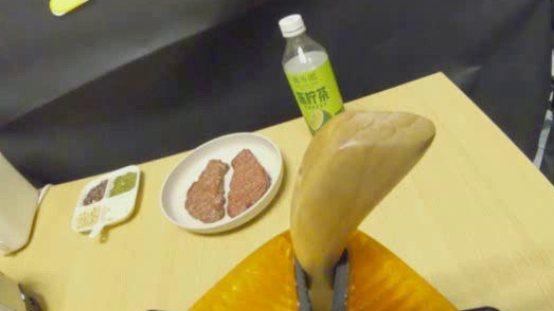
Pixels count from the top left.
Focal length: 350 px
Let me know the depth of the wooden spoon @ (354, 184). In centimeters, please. Around 9.1 cm.
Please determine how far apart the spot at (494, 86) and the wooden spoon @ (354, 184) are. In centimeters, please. Approximately 81.6 cm.
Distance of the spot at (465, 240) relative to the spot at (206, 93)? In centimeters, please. Best guess: 57.7 cm.
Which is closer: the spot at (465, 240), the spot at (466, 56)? The spot at (465, 240) is nearer the lens.
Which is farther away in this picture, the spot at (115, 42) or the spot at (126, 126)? That would be the spot at (126, 126).
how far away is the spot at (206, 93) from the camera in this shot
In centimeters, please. That's 69.5 cm.
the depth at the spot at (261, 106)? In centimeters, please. Approximately 72.4 cm.
